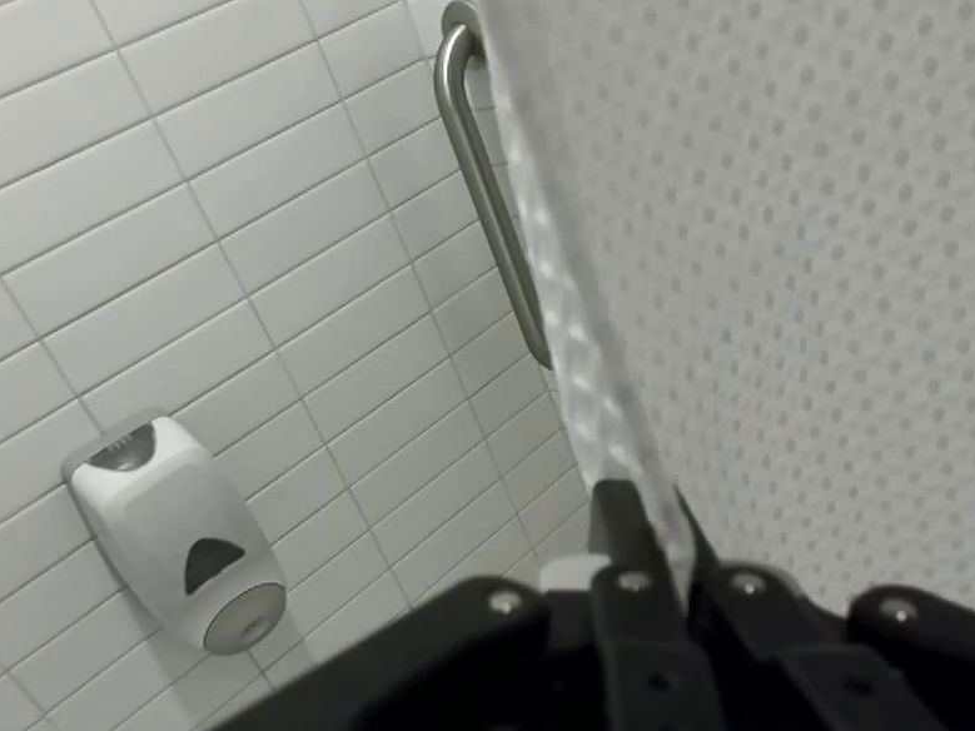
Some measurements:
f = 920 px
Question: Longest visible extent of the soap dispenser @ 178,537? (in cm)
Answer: approx. 30.9 cm

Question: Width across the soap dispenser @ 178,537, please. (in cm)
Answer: approx. 16.1 cm

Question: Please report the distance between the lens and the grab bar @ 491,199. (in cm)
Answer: approx. 120.2 cm

